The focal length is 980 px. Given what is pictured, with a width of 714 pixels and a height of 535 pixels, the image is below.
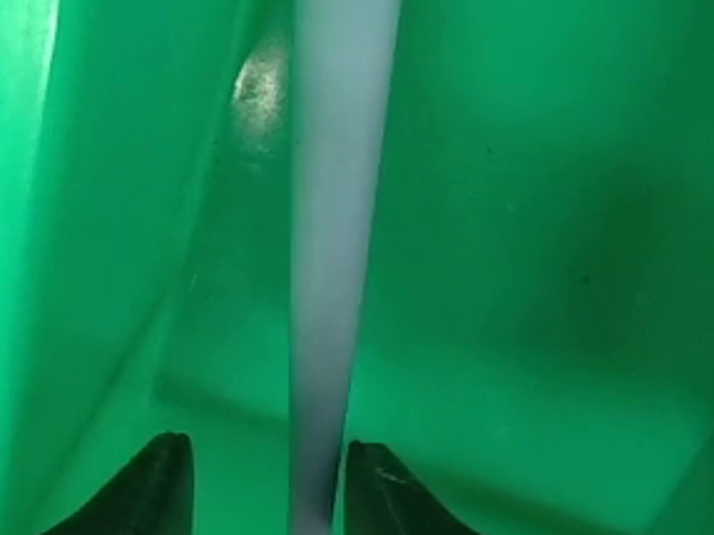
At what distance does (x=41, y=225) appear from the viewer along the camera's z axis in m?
0.084

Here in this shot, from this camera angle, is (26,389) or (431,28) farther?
(431,28)

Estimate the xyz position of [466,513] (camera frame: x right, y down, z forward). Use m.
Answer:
(0.021, 0.048, 0.190)

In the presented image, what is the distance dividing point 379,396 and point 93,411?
6.1 centimetres

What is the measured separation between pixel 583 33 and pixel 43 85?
0.305 ft

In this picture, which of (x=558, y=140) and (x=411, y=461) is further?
(x=411, y=461)

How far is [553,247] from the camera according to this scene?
0.538 ft

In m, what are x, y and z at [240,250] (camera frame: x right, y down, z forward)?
(-0.020, -0.003, 0.170)

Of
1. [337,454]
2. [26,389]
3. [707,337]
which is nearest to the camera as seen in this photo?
[26,389]

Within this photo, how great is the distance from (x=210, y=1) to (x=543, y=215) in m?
0.066

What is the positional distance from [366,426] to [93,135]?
0.107 metres

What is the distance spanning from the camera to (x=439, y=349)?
175mm

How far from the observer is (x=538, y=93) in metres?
0.152

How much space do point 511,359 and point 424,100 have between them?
4.9cm

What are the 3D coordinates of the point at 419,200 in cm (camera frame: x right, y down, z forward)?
(1.0, -1.1, 16.2)

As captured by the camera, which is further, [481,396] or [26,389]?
[481,396]

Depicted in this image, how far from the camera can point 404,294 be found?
17.1cm

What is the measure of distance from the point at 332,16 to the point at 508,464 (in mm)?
102

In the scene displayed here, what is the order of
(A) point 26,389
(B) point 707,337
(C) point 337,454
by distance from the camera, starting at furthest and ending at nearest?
(B) point 707,337 → (C) point 337,454 → (A) point 26,389

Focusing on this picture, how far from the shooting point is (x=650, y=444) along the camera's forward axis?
0.178 m

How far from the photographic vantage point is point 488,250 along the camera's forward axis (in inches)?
6.51

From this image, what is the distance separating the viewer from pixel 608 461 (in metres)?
0.182

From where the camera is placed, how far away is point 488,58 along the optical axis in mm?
151
